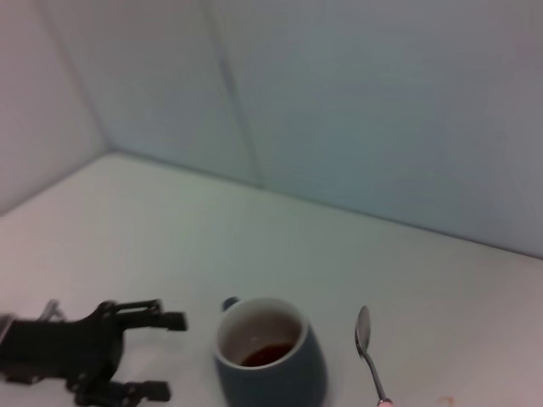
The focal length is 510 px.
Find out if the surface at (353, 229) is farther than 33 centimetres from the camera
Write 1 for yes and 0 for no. 1
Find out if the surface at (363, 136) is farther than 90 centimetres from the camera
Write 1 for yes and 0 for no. 0
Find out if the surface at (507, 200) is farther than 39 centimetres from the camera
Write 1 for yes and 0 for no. 1
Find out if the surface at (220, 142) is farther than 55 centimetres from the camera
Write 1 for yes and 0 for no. 1
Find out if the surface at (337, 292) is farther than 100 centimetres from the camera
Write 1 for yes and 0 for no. 0
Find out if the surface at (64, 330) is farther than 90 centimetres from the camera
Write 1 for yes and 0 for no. 0
